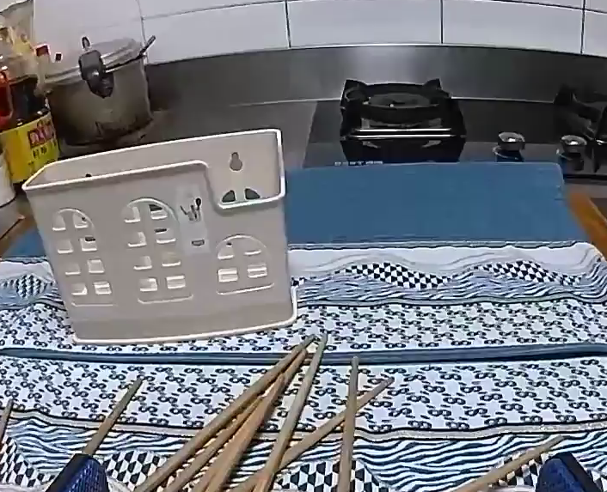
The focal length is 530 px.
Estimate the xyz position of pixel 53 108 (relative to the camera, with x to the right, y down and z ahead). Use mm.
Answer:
(-504, -291, 971)

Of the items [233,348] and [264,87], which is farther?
[264,87]

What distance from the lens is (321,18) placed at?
1071 millimetres

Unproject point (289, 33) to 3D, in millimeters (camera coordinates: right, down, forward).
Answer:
(-32, -465, 1093)

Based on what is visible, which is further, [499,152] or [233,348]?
[499,152]

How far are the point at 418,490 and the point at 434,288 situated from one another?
0.206 metres

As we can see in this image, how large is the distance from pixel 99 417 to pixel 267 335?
14.5cm

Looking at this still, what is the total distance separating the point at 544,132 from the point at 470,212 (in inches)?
18.05

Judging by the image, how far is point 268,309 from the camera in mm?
410

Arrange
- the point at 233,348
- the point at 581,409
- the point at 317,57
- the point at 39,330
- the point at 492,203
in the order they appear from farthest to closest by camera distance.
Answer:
the point at 317,57
the point at 492,203
the point at 39,330
the point at 233,348
the point at 581,409

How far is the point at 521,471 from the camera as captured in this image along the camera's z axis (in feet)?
0.904

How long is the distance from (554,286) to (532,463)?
19.0cm

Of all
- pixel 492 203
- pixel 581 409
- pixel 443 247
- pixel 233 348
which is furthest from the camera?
pixel 492 203

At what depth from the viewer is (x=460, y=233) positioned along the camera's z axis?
1.726 feet

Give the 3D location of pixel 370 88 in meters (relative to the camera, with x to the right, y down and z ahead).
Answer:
(0.122, -0.296, 0.956)

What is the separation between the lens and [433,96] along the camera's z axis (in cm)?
88.5

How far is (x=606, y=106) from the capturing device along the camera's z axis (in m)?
0.861

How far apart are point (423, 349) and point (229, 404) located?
14.4 centimetres

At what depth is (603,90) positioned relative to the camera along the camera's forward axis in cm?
103.5

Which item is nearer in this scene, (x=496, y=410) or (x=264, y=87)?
(x=496, y=410)

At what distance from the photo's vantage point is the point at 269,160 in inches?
16.07

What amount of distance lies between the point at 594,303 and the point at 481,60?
2.633 ft

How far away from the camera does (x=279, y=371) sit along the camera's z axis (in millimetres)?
366
